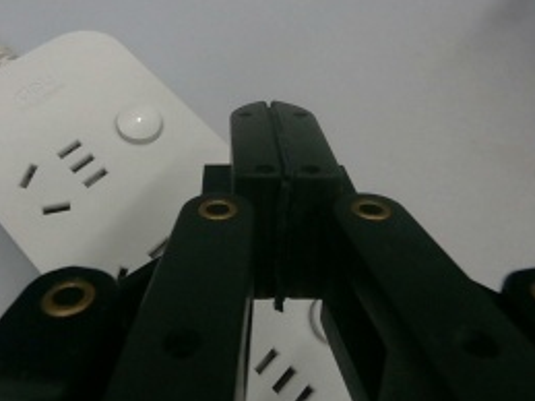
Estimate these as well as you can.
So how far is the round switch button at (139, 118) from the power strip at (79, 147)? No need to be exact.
21 millimetres
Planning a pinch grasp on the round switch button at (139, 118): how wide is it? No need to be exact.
15 millimetres
